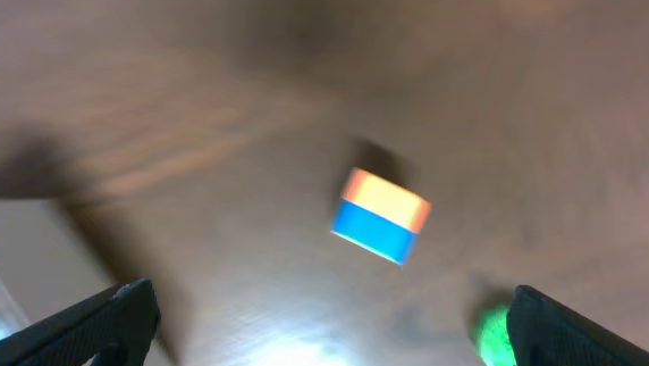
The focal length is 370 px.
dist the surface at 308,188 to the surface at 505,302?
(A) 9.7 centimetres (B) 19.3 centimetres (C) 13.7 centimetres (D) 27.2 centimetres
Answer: B
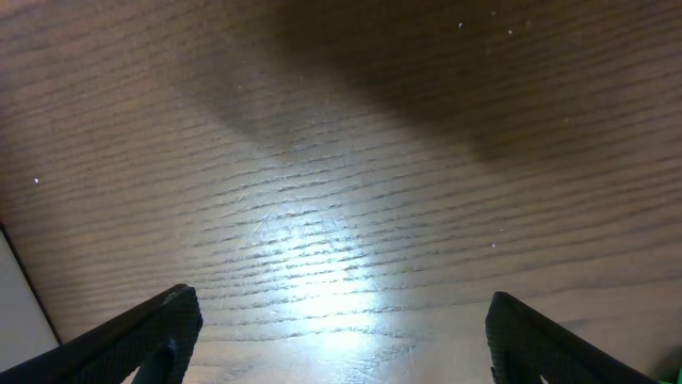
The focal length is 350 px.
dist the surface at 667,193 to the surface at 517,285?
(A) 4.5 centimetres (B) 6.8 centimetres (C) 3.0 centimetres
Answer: B
